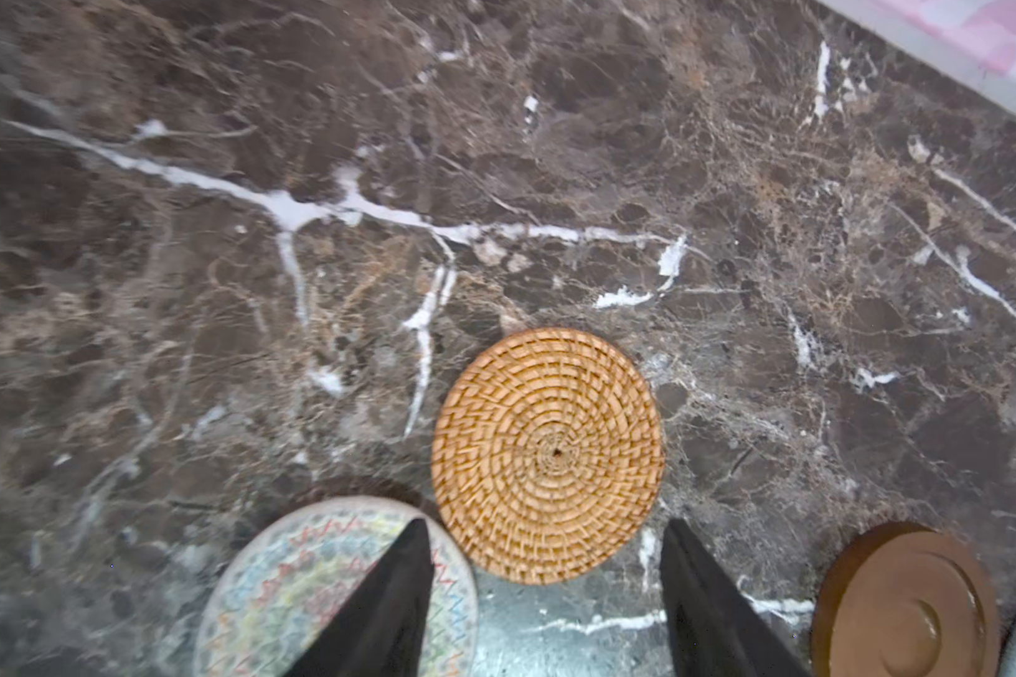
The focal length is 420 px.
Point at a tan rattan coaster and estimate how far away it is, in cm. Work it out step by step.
Location: (548, 433)
Opposite edges: (513, 335), (581, 573)
Apparent size = √((581 - 513)² + (573 - 335)²) = 248 px
Physical size ≈ 10.5 cm
Depth = focal length · physical size / apparent size = 420 · 10.5 / 248 = 17.8 cm
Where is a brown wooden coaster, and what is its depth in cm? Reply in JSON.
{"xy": [905, 620], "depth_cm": 21.9}
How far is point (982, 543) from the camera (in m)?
0.240
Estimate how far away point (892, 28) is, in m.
0.240
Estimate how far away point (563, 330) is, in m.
0.193
